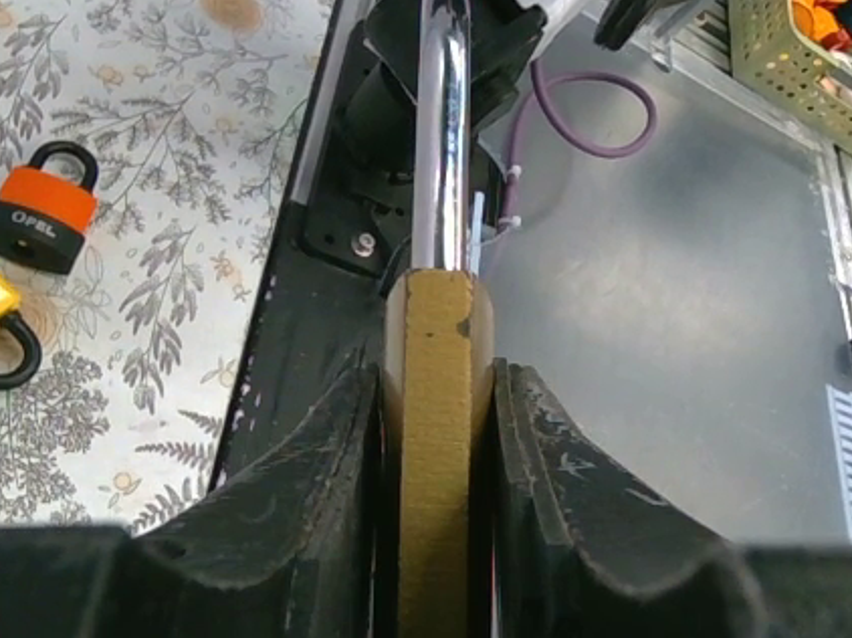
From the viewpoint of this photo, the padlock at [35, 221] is 40 cm away.
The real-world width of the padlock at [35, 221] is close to 4 cm.
